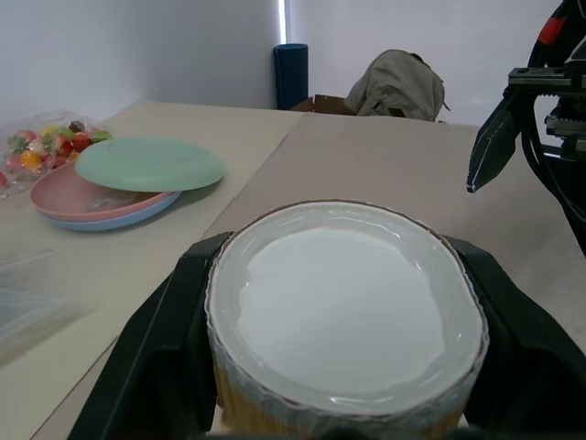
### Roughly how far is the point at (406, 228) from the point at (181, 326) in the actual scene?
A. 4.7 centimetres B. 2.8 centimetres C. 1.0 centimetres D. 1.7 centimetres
A. 4.7 centimetres

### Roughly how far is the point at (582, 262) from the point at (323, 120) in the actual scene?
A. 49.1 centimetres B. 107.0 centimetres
A. 49.1 centimetres

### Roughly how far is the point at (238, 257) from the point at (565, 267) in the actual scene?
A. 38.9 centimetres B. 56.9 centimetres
A. 38.9 centimetres

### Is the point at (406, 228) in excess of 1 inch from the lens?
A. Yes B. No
A. Yes

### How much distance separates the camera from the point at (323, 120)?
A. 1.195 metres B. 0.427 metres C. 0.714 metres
C. 0.714 metres

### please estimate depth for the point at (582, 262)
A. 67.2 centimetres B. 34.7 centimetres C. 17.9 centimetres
B. 34.7 centimetres

